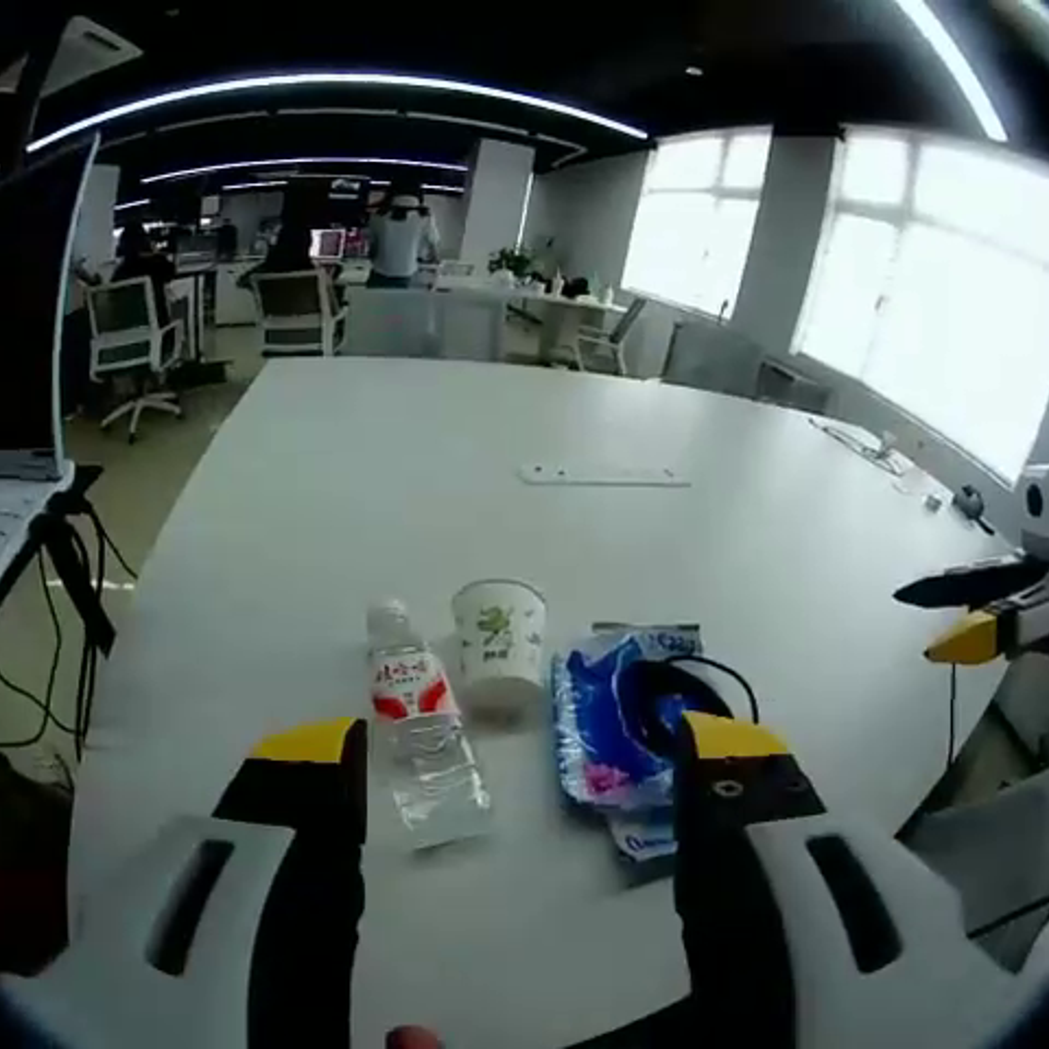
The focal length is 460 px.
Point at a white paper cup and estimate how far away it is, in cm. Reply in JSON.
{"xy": [499, 613], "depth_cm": 31.4}
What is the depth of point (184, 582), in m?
0.341
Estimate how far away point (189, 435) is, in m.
2.078
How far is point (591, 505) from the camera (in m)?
0.588
